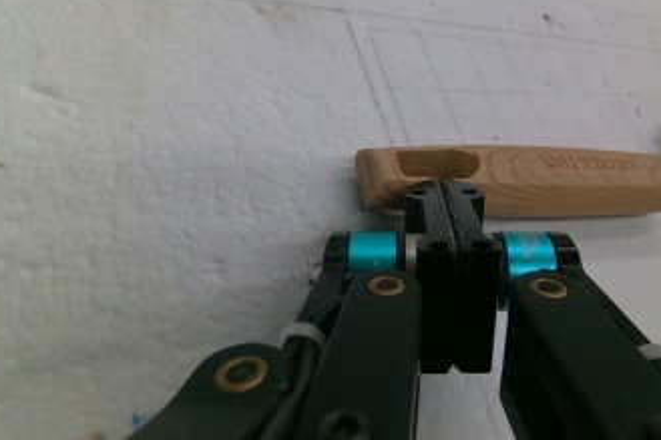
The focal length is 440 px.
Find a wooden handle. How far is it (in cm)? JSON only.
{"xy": [537, 181], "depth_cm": 10.6}
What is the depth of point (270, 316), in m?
0.09
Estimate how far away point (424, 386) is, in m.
0.10
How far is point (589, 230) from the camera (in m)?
0.15
